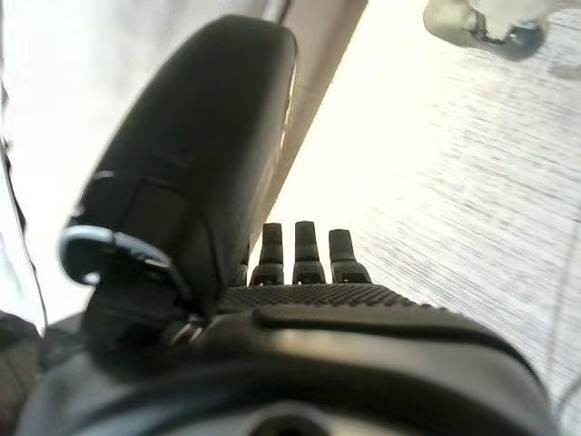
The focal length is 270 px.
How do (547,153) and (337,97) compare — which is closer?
(547,153)

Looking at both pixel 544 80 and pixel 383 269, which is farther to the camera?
pixel 383 269

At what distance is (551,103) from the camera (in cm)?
42.3

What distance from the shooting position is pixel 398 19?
51.4 centimetres

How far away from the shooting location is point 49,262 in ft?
2.065

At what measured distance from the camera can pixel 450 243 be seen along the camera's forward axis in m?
0.521

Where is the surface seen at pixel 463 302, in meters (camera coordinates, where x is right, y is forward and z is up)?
(0.371, 0.522, -0.165)

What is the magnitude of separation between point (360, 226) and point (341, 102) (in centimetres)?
27.3

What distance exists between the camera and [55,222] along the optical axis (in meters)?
0.574

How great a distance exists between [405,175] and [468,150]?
109 mm

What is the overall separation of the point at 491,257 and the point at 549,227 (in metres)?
0.095

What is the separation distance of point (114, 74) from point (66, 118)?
0.138 meters

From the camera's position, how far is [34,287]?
0.675m

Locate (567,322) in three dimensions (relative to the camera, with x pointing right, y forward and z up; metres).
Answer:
(0.500, 0.446, -0.178)

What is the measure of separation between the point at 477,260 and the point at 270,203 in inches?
17.39

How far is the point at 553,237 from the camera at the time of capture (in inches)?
17.39

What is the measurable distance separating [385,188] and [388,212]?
50 mm

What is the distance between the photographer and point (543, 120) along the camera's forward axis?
1.412ft

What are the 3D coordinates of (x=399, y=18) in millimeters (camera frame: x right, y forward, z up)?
(247, 513, 370)

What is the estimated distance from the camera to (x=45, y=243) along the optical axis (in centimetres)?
61.2

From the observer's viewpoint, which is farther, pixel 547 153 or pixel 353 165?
pixel 353 165
